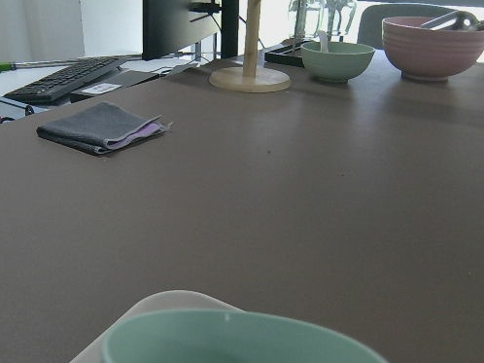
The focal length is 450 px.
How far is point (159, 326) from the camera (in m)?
0.153
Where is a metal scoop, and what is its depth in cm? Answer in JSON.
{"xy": [456, 19], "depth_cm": 83.0}
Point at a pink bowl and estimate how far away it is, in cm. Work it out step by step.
Location: (426, 54)
Opposite edges: (429, 80), (437, 30)
Size in the image = sqrt((437 - 429)**2 + (80 - 30)**2) = 51 px
Real size ~ 9.5 cm
Distance = focal length * real size / size in the image = 450 * 9.5 / 51 = 83.8 cm
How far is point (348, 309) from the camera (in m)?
0.300
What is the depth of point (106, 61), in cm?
133.5
